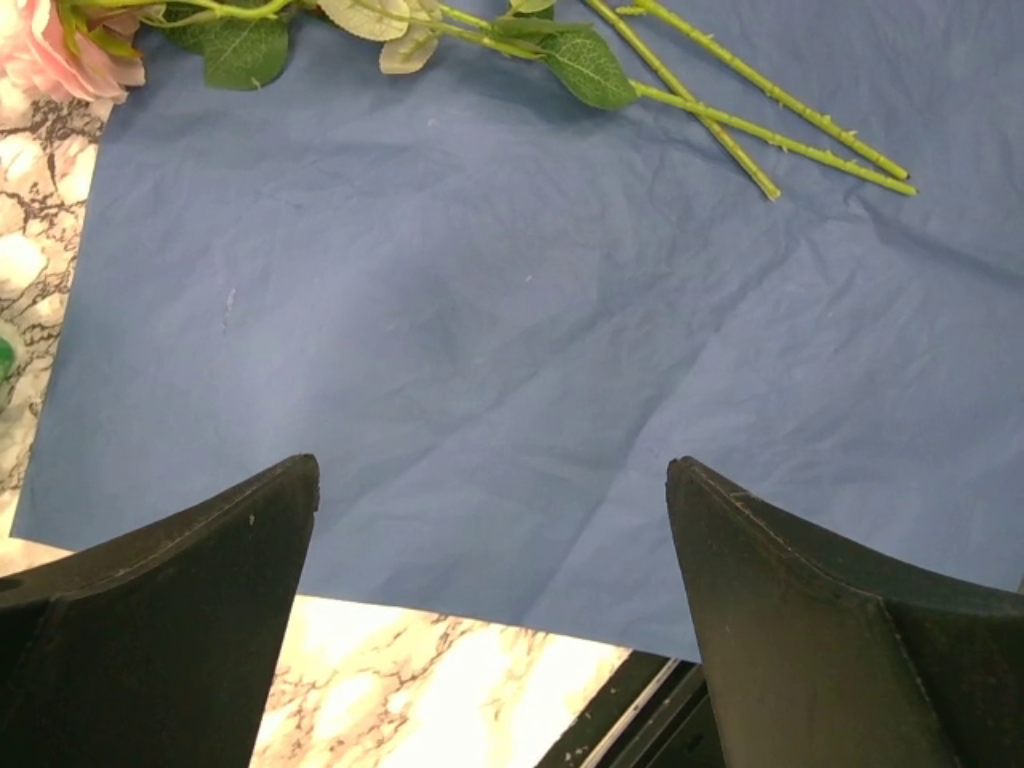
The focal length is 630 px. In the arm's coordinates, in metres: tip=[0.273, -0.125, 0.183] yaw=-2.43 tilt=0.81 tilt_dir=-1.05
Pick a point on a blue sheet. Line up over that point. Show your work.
Blue sheet: pixel (453, 280)
Where the gripper would land: (439, 401)
Offset right in the image ≈ 0.008 m
Offset up in the image ≈ 0.059 m
Image right, in the arm's axes = (cos(yaw), sin(yaw)) = (cos(-2.43), sin(-2.43)) = (-0.757, -0.653)
Image up, in the arm's axes = (-sin(yaw), cos(yaw)) = (0.653, -0.757)
Move = offset right × image right + offset up × image up = 0.008 × (-0.757, -0.653) + 0.059 × (0.653, -0.757) = (0.032, -0.050) m
Goal = tip + move = (0.273, -0.125) + (0.032, -0.050) = (0.305, -0.175) m
Distance to move = √(0.032² + (-0.050)²) = 0.059 m
Lined up before moving (within 0.02 m)? 0.059 ≥ 0.02, so no
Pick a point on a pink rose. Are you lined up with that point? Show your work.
Pink rose: pixel (37, 60)
Where the gripper would land: (439, 401)
Offset right in the image ≈ -0.145 m
Offset up in the image ≈ 0.132 m
Image right, in the arm's axes = (cos(yaw), sin(yaw)) = (cos(-2.43), sin(-2.43)) = (-0.757, -0.653)
Image up, in the arm's axes = (-sin(yaw), cos(yaw)) = (0.653, -0.757)
Move = offset right × image right + offset up × image up = -0.145 × (-0.757, -0.653) + 0.132 × (0.653, -0.757) = (0.196, -0.005) m
Goal = tip + move = (0.273, -0.125) + (0.196, -0.005) = (0.469, -0.130) m
Distance to move = √(0.196² + (-0.005)²) = 0.196 m
Lined up (within 0.02 m)? 0.196 ≥ 0.02, so no
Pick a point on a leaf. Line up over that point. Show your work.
Leaf: pixel (581, 60)
Where the gripper would land: (439, 401)
Offset right in the image ≈ 0.063 m
Offset up in the image ≈ 0.156 m
Image right, in the arm's axes = (cos(yaw), sin(yaw)) = (cos(-2.43), sin(-2.43)) = (-0.757, -0.653)
Image up, in the arm's axes = (-sin(yaw), cos(yaw)) = (0.653, -0.757)
Move = offset right × image right + offset up × image up = 0.063 × (-0.757, -0.653) + 0.156 × (0.653, -0.757) = (0.054, -0.159) m
Goal = tip + move = (0.273, -0.125) + (0.054, -0.159) = (0.327, -0.284) m
Distance to move = √(0.054² + (-0.159)²) = 0.168 m
Lined up before moving (within 0.02 m)? 0.168 ≥ 0.02, so no
